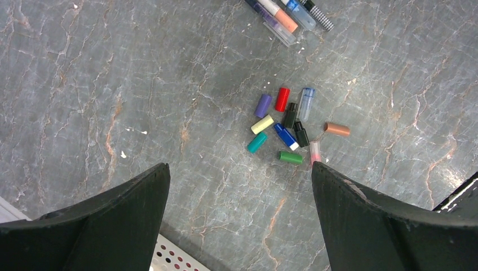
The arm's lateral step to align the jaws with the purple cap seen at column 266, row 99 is 33 millimetres right.
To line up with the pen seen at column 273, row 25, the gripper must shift right.
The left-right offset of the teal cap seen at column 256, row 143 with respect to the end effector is 21 millimetres right.
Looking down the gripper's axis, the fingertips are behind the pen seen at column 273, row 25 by 217 millimetres.
